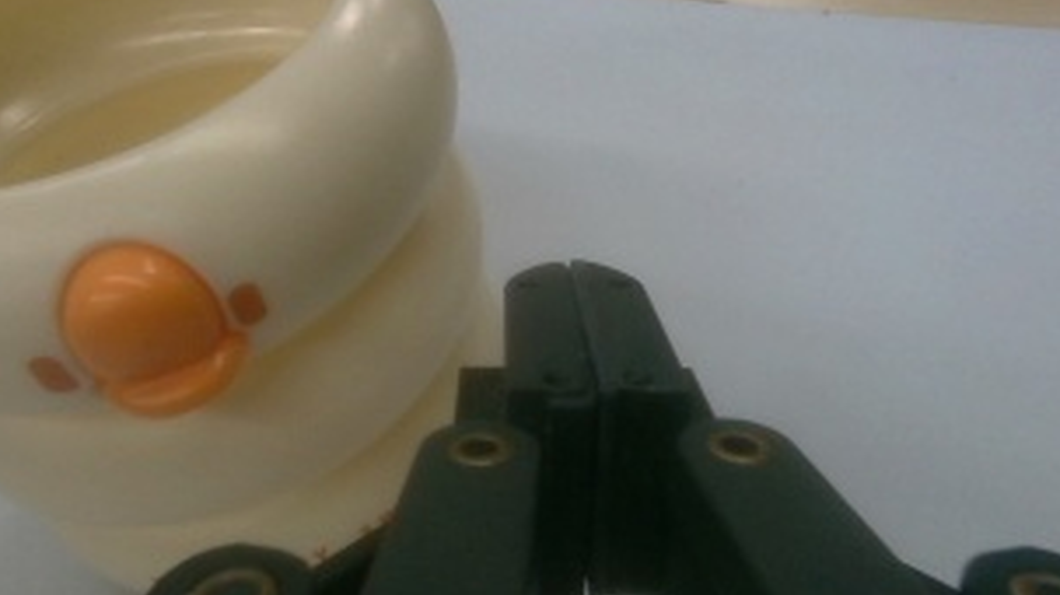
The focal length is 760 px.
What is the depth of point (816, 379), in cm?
17.7
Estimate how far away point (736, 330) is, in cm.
18.9
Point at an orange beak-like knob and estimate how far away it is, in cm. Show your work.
Pixel: (152, 341)
Edge pixels: (87, 256), (208, 401)
Size in pixels = sqrt((208 - 87)**2 + (401 - 256)**2) = 189 px
True size ~ 1.8 cm
Distance from the camera = focal length * true size / size in pixels = 760 * 1.8 / 189 = 7.2 cm
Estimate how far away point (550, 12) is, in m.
0.301
